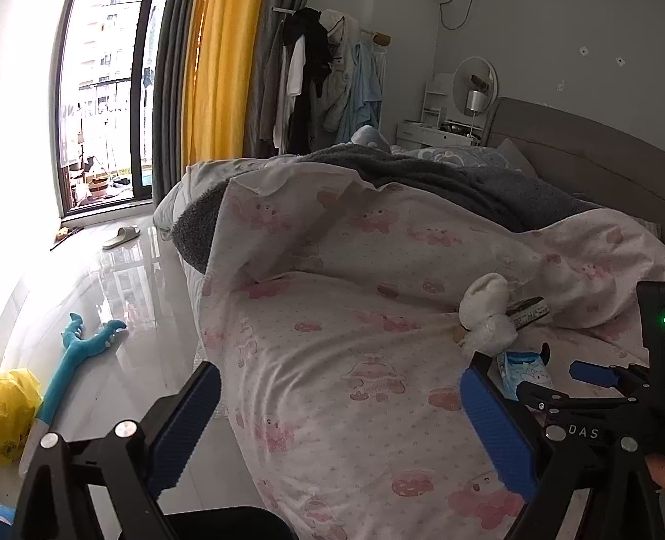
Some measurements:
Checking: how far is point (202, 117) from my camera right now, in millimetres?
The z-distance from the camera to point (202, 117) is 1563 mm.
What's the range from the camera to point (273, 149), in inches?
The estimated depth of point (273, 149) from the camera is 71.7 in.
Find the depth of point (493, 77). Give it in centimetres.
In this image, the depth of point (493, 77) is roughly 184.8 cm.
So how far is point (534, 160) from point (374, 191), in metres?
Going straight from point (534, 160) to point (374, 191) covers 1.814 m.
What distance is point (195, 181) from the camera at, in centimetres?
From where the picture was taken, point (195, 181) is about 87.0 cm away.
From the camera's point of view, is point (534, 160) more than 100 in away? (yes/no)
No.
